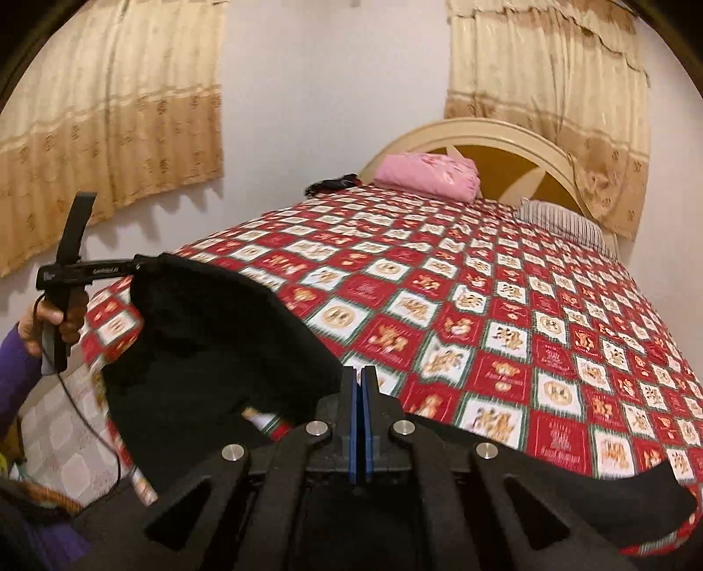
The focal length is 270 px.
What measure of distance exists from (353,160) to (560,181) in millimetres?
1494

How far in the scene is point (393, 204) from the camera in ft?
3.711

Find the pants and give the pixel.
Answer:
(211, 338)

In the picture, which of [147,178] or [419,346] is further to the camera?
[147,178]

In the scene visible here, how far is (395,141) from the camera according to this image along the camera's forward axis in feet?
5.346

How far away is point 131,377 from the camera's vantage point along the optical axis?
0.267 meters

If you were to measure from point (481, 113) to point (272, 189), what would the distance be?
156.6 cm

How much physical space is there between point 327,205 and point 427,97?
3.976 ft

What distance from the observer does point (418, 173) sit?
131.3 cm

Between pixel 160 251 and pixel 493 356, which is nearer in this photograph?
pixel 493 356

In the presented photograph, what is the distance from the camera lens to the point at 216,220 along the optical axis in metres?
1.518

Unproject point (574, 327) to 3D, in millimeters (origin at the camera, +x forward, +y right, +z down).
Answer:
(420, 455, 50)

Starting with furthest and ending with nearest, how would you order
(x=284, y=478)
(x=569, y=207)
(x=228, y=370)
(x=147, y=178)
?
(x=569, y=207), (x=147, y=178), (x=228, y=370), (x=284, y=478)

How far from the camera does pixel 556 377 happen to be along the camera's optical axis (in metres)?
0.311

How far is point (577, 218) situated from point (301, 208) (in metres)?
1.426

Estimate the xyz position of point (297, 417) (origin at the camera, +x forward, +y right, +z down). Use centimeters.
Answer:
(25.2, -5.7, 11.6)

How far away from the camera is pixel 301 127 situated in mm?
1797

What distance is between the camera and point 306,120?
1.809 metres
